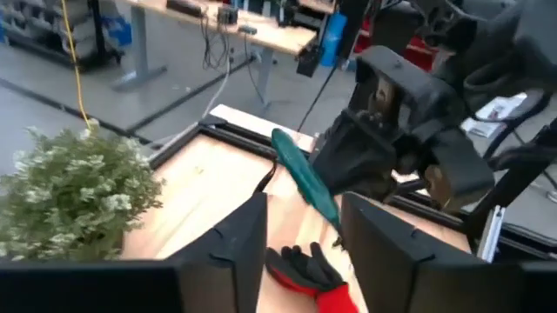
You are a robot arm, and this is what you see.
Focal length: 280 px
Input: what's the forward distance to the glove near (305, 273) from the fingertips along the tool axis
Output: Approx. 272 millimeters
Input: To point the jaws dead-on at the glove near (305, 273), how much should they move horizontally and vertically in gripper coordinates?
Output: 28 millimeters to the right and 277 millimeters down
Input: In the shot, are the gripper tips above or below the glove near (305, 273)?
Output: Above
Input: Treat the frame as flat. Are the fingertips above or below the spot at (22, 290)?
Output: Above
